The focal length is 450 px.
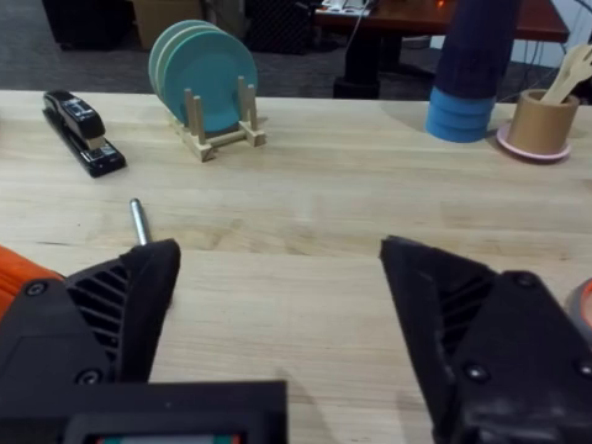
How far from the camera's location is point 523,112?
511 millimetres

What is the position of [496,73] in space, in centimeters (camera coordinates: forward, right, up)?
(50.7, 22.2, 16.5)

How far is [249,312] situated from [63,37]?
3.496 meters

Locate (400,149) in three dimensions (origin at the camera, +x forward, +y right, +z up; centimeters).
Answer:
(53.6, 12.2, 8.5)

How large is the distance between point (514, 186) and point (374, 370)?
0.926ft

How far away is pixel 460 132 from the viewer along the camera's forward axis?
54.5 cm

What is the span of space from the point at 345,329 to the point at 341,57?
302.3 cm

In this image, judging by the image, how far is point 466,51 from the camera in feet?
1.606

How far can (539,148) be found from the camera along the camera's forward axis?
20.36 inches

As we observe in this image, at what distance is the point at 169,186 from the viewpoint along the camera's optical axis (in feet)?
1.556

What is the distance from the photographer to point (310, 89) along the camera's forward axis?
8.891 ft

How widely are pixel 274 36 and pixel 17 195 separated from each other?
9.657 ft

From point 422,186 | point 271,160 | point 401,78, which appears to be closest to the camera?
point 422,186

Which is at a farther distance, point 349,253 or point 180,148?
point 180,148

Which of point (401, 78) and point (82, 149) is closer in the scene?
point (82, 149)

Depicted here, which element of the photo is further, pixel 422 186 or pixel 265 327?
pixel 422 186

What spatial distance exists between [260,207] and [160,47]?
223mm

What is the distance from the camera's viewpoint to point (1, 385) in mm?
105

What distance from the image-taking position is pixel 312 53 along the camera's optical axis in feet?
10.351

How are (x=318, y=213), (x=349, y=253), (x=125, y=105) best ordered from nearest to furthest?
(x=349, y=253)
(x=318, y=213)
(x=125, y=105)

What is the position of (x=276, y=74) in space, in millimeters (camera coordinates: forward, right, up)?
(2867, -124, 944)

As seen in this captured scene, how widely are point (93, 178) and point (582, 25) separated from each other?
2710mm

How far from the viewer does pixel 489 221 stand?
0.440m
